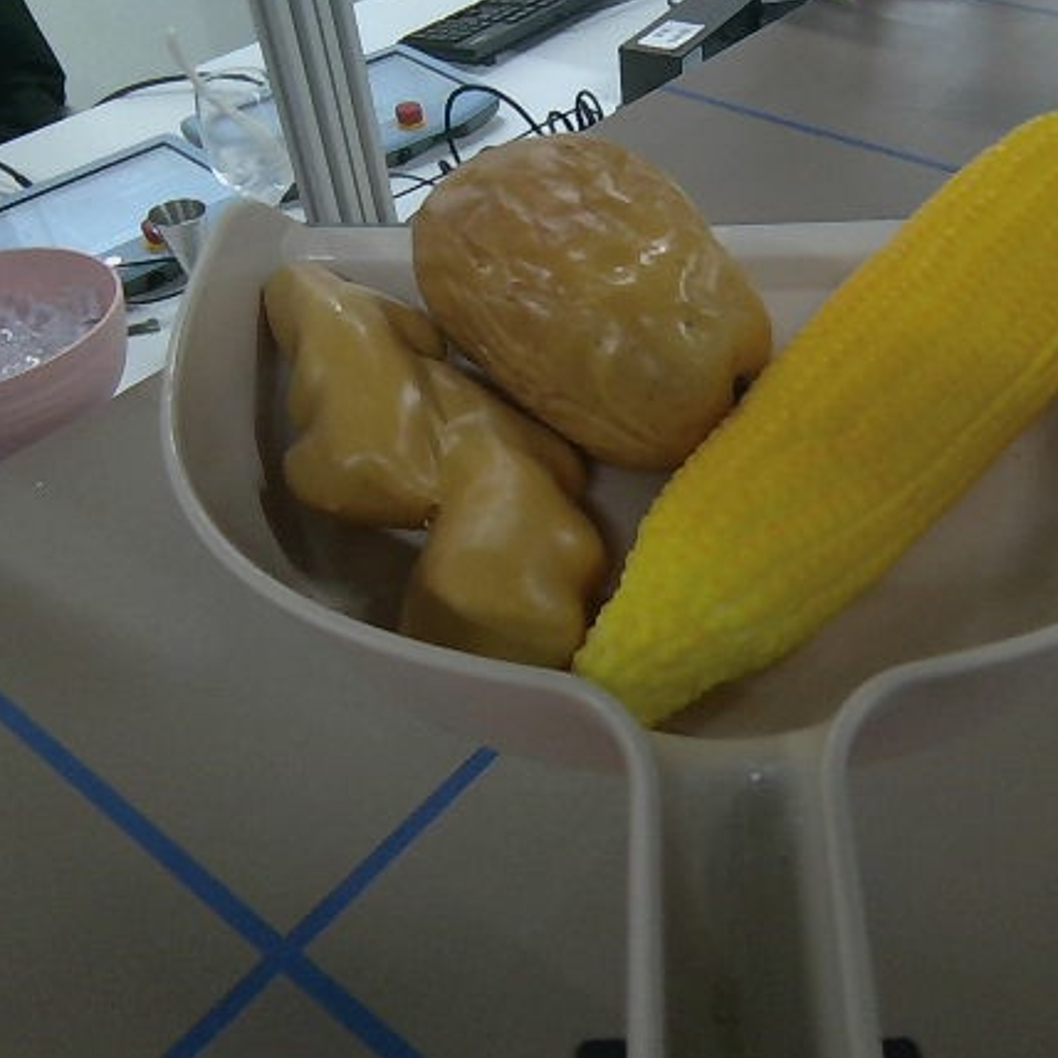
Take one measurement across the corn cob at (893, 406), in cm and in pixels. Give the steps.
Physical size ≈ 4.4 cm
Edges: (806, 325), (972, 480)
Size in the image = sqrt((972 - 806)^2 + (480 - 325)^2) = 227 px
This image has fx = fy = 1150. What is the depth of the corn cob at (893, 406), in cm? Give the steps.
Distance from the camera = focal length * physical size / size in the image = 1150 * 4.4 / 227 = 22.3 cm
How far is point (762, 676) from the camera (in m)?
0.210
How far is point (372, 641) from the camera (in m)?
0.166
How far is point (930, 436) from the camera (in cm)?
21.6
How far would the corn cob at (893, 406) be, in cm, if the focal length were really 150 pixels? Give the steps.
Distance from the camera = focal length * physical size / size in the image = 150 * 4.4 / 227 = 2.9 cm
